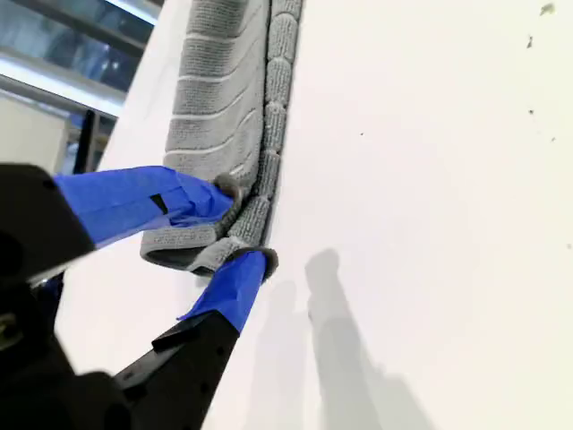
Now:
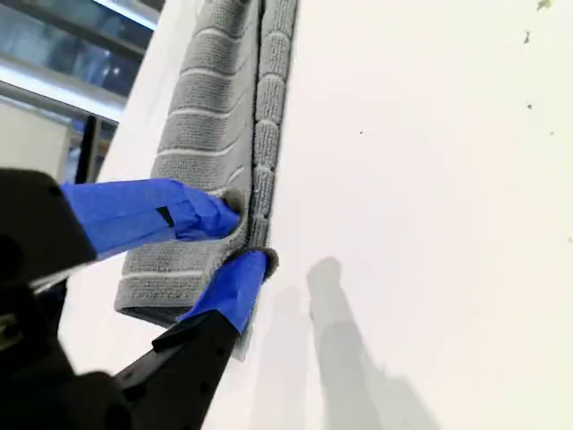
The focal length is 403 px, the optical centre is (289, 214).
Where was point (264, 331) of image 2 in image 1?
[262, 328]
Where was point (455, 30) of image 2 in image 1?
[458, 26]
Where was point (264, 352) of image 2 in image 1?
[261, 350]
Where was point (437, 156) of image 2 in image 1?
[439, 154]
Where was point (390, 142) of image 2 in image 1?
[392, 140]
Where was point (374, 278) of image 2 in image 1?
[374, 276]
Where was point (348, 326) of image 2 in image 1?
[347, 325]
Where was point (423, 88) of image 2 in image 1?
[425, 85]
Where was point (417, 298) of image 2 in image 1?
[417, 298]
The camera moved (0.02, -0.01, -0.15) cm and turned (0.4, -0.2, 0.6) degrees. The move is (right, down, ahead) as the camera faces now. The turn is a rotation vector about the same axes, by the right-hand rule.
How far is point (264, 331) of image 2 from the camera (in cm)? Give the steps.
Same point in image 1: (262, 328)
Lens distortion: small
Corrected for the turn = (262, 328) rotated by (-0.4, 0.2, -0.6) degrees = (265, 331)
Disparity in x = 265 − 264 = 1 px, too small to triangulate
Depth by eye ≈ 16.3 cm
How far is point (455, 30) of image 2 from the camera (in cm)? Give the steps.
Same point in image 1: (458, 26)
Lens distortion: small
Corrected for the turn = (458, 26) rotated by (-0.4, 0.2, -0.6) degrees = (457, 27)
Disparity in y = 27 − 30 = -3 px, too small to triangulate
Depth by eye ≈ 12.7 cm
